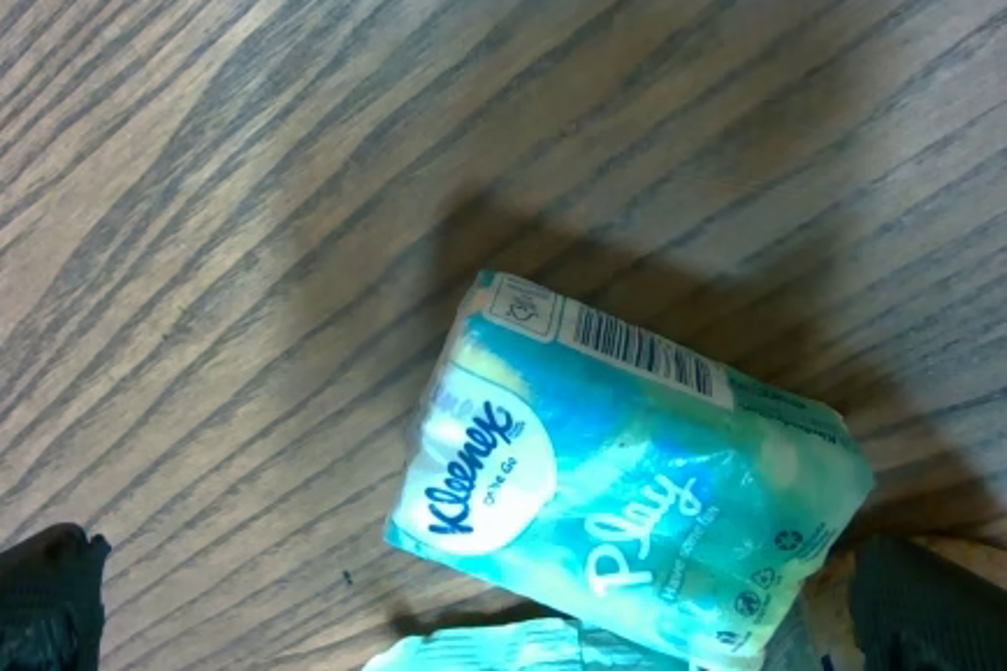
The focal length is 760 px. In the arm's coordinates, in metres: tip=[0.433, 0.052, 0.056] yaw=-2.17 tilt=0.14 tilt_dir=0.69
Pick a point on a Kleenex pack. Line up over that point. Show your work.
Kleenex pack: pixel (618, 493)
Where the gripper would land: (521, 422)
Error right in the picture ≈ 0.016 m
Error up in the picture ≈ -0.012 m
Picture right, in the arm's axes = (cos(yaw), sin(yaw)) = (cos(-2.17), sin(-2.17)) = (-0.564, -0.826)
Picture up, in the arm's axes = (-sin(yaw), cos(yaw)) = (0.826, -0.564)
Move = error right · picture right + error up · picture up = 0.016 · (-0.564, -0.826) + (-0.012) · (0.826, -0.564) = (-0.019, -0.006) m
New position = tip + move = (0.433, 0.052) + (-0.019, -0.006) = (0.414, 0.046) m
Length of the move = √((-0.019)² + (-0.006)²) = 0.01992 m
Lined up to begin with (within 0.02 m)? 0.01992 < 0.02, so yes
